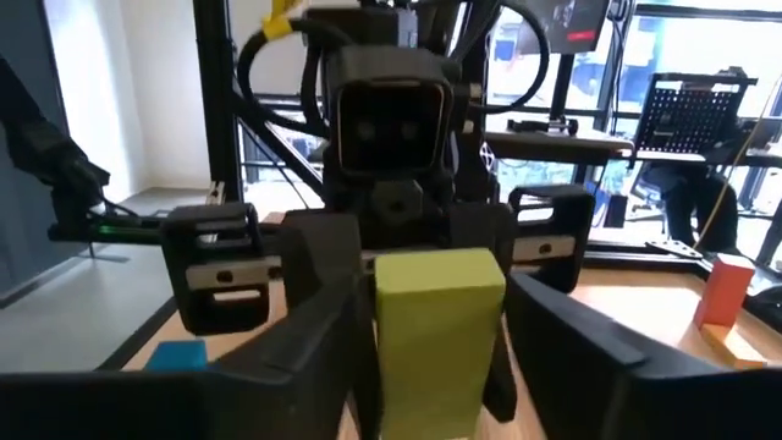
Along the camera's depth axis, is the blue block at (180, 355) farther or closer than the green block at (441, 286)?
Farther.
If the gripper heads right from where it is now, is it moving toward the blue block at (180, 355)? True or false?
False.
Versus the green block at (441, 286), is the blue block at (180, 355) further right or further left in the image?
Left.
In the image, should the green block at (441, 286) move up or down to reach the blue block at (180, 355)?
Down.
